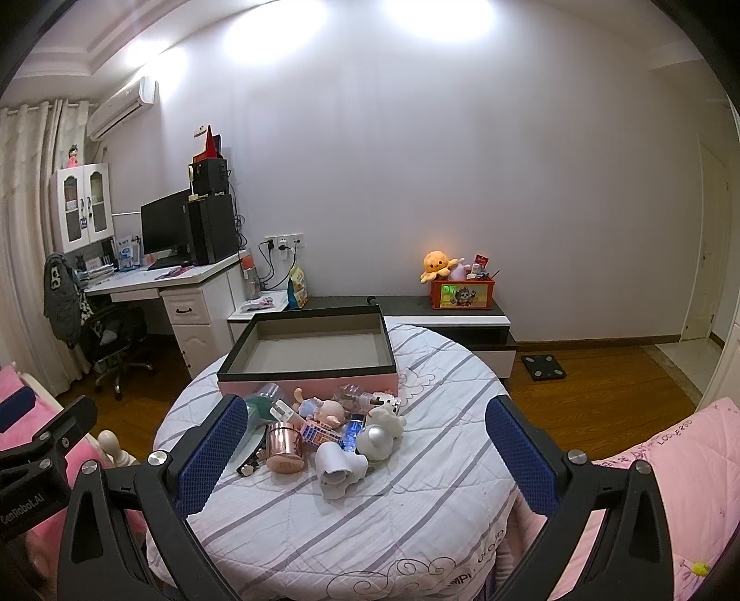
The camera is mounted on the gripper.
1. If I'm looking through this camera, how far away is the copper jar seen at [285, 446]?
30 cm
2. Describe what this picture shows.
A round table covered with a striped white quilted cloth holds an open box and a pile of small items, with gripper jaws in front and a desk, a low cabinet and a pale wall behind.
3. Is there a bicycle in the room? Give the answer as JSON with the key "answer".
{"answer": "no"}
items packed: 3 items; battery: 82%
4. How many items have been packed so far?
So far, 3 items have been packed.
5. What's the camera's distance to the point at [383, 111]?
125 cm
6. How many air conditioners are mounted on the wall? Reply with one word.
One
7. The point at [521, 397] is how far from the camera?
132 cm
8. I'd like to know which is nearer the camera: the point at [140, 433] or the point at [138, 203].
The point at [140, 433]
